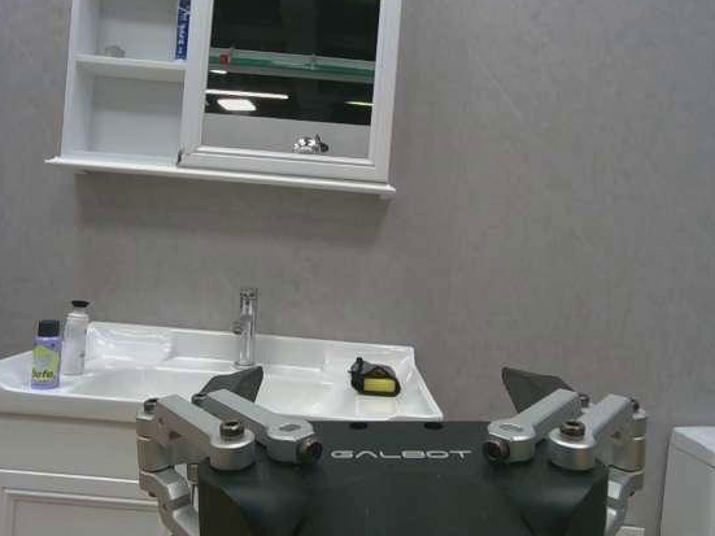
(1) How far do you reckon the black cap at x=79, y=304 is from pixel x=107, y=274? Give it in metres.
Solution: 0.28
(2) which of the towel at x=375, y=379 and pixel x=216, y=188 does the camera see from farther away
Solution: pixel x=216, y=188
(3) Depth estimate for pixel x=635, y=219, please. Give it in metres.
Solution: 1.25
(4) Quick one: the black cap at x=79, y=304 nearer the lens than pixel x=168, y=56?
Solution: yes
